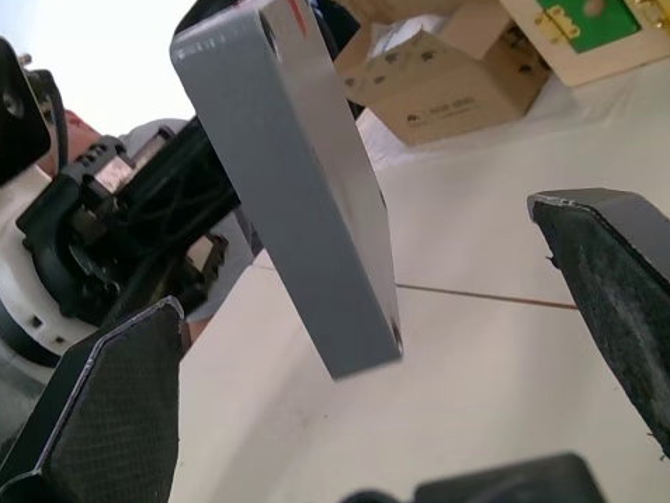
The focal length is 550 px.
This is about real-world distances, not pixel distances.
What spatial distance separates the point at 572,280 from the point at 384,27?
1.637 ft

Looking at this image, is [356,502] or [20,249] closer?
[356,502]

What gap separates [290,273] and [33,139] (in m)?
0.113

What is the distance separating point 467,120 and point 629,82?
12.9 cm

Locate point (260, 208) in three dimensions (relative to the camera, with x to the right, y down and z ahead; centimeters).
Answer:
(-1.3, -0.8, 9.7)

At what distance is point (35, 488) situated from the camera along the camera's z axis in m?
0.060

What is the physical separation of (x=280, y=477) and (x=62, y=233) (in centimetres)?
20.3

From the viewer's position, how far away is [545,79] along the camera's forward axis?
0.479 metres

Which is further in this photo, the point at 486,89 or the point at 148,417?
the point at 486,89

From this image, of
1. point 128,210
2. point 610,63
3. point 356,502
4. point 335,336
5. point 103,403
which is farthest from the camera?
point 610,63

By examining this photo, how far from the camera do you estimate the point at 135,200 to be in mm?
154

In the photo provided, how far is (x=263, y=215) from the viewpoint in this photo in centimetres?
9.7

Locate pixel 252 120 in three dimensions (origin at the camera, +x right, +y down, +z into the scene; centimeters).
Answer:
(-1.4, -2.2, 9.0)

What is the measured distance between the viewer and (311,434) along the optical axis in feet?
1.057

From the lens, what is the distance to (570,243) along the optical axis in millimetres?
89

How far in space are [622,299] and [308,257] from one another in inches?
1.96

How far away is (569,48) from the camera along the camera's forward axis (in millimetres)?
410

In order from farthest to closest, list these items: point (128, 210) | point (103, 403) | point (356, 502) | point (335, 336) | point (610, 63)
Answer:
point (610, 63) → point (128, 210) → point (335, 336) → point (103, 403) → point (356, 502)

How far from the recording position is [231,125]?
3.57 inches

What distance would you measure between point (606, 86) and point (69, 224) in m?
0.413

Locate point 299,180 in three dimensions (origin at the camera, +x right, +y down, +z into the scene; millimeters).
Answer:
(-6, -12, 94)

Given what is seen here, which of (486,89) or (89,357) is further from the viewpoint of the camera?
(486,89)

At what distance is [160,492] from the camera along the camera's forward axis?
0.272ft
